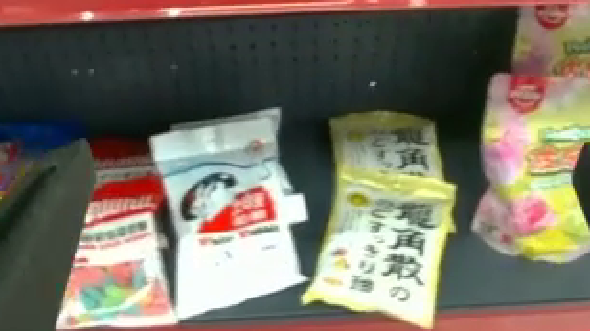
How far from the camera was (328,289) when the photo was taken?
0.639 m

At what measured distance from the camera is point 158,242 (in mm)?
675

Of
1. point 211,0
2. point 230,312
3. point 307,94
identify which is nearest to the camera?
point 211,0

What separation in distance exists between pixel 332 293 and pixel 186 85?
32.3 centimetres

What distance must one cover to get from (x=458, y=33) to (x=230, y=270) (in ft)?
1.268

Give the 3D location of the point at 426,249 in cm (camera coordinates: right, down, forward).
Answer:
(13.9, 9.0, 67.3)

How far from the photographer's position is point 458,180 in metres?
0.766

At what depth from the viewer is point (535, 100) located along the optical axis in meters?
0.614

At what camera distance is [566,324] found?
677 millimetres

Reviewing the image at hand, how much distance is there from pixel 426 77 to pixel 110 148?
0.407 m

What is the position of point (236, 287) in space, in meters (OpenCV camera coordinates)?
(-0.060, 0.128, 0.653)

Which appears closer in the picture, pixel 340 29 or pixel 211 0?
pixel 211 0

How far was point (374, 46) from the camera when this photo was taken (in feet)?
2.516

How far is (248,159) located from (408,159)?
0.196m

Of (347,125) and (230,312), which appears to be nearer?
(230,312)

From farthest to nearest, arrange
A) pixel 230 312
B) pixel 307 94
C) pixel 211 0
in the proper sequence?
pixel 307 94 → pixel 230 312 → pixel 211 0

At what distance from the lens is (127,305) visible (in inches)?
25.32

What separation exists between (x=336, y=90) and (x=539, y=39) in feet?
0.799

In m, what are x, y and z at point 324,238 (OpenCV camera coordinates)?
(0.033, 0.082, 0.705)

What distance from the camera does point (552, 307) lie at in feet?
2.197

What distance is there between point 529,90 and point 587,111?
0.184ft

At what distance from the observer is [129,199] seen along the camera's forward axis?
2.271 ft
